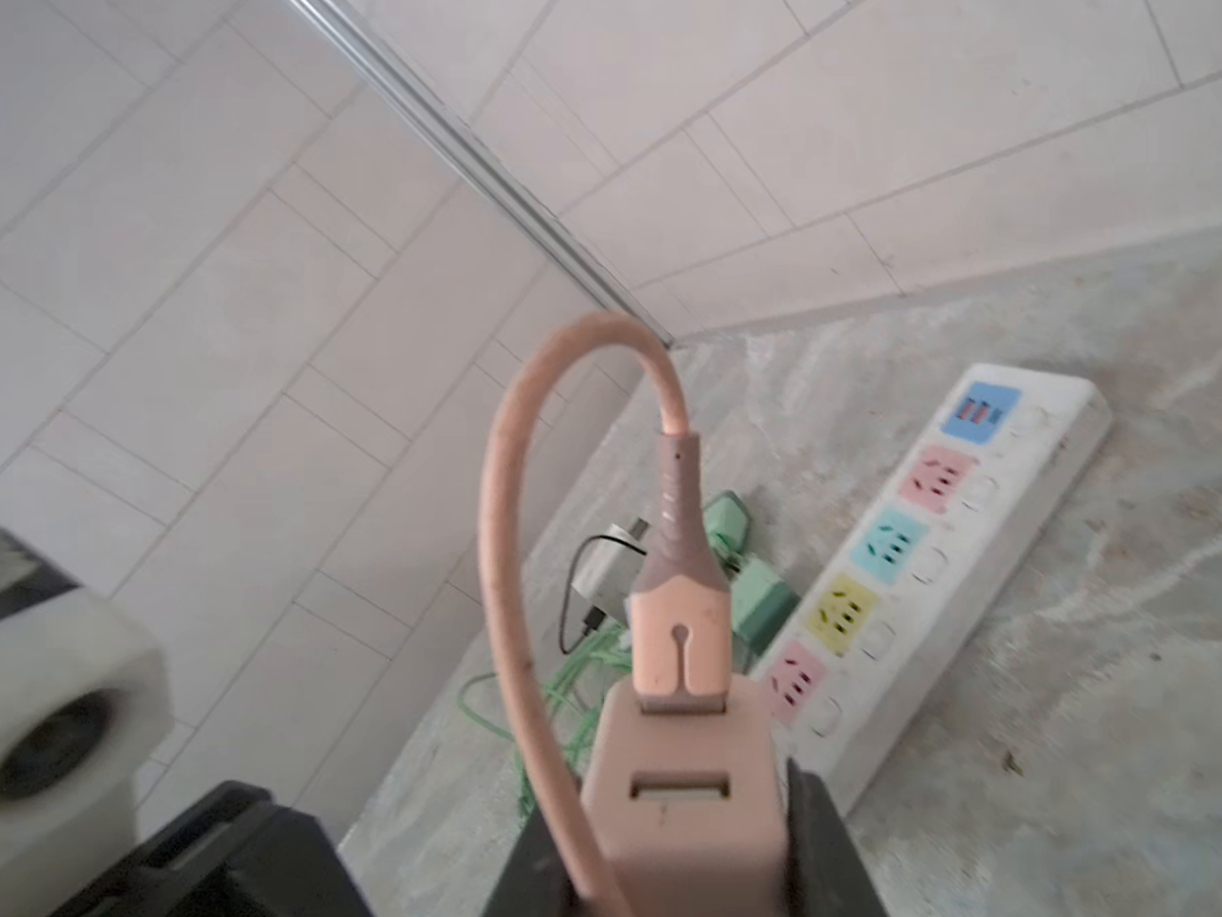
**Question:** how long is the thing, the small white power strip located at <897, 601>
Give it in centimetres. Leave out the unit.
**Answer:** 22.1

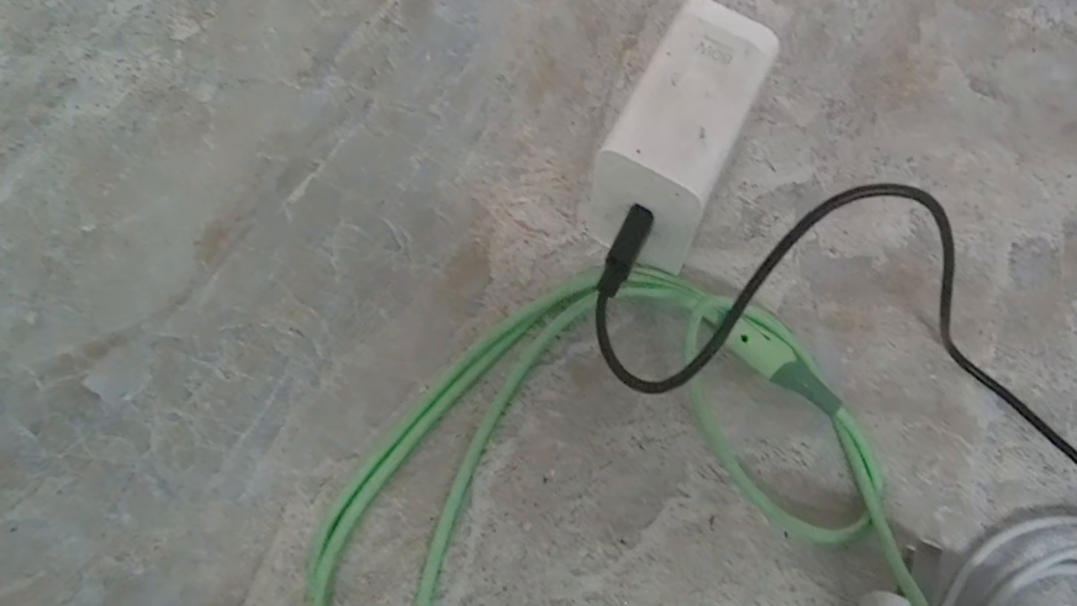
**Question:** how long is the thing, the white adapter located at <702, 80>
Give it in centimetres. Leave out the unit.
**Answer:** 5.8

